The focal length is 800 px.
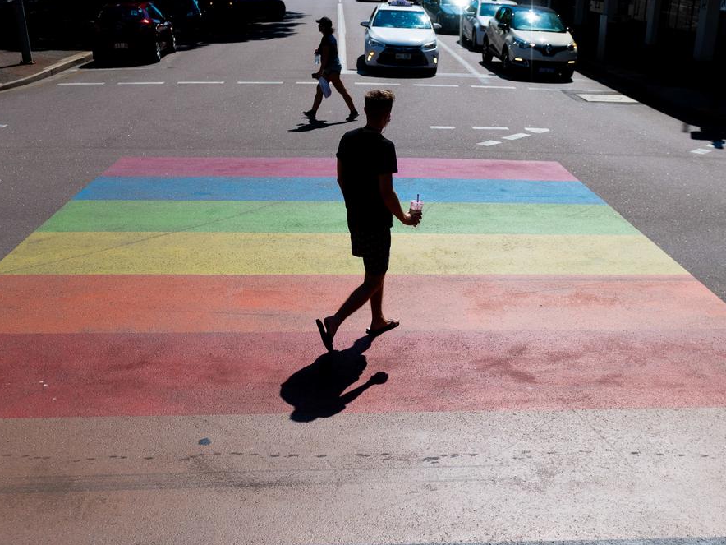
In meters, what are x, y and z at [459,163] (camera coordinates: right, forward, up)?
(1.45, 12.06, 1.63)

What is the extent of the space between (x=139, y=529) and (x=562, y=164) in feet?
31.2

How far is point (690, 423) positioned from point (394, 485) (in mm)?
2055

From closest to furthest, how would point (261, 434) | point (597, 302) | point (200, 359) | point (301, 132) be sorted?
point (261, 434), point (200, 359), point (597, 302), point (301, 132)

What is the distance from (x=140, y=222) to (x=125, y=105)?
819 cm

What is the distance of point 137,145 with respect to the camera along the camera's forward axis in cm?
1293

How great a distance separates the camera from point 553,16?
22.7m

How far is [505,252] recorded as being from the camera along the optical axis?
827 cm

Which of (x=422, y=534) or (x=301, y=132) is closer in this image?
(x=422, y=534)

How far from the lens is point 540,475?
4603 mm

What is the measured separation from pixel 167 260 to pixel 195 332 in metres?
1.78

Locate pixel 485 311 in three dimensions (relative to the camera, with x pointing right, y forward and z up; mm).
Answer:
(1051, 6843, -338)

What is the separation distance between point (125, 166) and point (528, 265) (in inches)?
253

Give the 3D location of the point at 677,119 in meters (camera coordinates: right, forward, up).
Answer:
(6.47, 16.46, 3.15)

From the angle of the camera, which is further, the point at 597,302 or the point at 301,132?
the point at 301,132

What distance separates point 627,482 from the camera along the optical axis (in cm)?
454

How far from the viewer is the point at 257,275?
7593 mm

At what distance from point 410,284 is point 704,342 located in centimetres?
256

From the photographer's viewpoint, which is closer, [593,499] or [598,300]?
[593,499]

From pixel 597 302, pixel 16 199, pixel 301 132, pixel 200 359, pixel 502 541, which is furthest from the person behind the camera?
pixel 301 132

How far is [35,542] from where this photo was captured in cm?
402

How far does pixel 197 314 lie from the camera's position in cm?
675

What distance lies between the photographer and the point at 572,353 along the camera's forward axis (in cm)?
611
